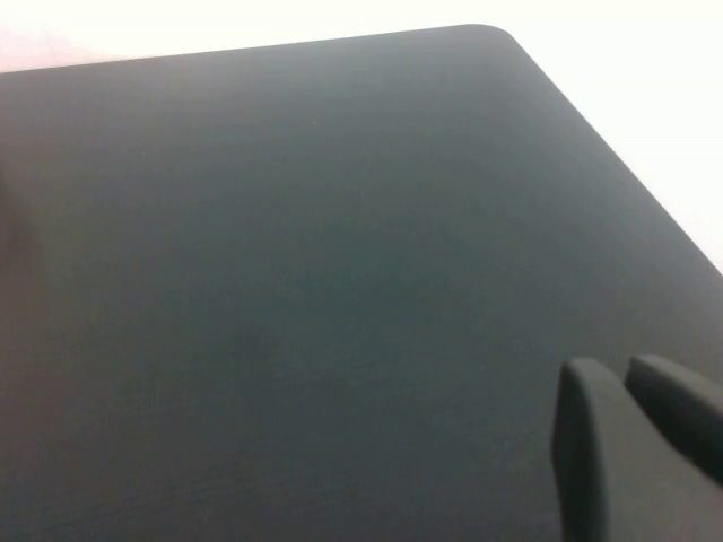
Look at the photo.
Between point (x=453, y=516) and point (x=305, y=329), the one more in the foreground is point (x=453, y=516).
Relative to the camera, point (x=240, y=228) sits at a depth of 39.3 cm.
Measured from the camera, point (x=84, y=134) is 46.3 cm away.
